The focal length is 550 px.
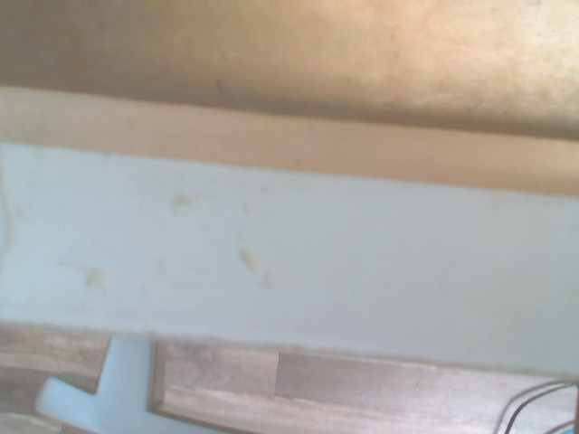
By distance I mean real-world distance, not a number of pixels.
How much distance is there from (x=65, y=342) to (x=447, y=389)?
1.942 feet

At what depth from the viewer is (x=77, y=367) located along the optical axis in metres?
0.847

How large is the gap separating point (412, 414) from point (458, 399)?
0.074 metres

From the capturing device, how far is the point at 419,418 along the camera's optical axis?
841 millimetres

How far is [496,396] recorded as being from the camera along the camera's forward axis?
84.9 centimetres

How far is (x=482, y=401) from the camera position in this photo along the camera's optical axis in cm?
84.7

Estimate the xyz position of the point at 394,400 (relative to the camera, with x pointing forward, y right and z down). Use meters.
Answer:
(0.845, 0.159, 0.287)

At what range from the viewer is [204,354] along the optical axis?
33.57 inches

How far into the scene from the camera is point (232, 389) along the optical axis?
84.4 centimetres

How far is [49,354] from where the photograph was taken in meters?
0.849

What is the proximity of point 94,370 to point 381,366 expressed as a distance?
0.441 metres

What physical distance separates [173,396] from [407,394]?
1.175 ft

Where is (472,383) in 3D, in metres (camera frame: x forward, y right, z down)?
(0.852, 0.280, 0.262)

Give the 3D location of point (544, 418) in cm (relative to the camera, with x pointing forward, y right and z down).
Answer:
(84.4, 38.6, 31.2)

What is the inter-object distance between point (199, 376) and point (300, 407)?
0.162 meters

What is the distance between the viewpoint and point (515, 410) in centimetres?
84.4

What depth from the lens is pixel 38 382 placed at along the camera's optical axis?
0.842 metres
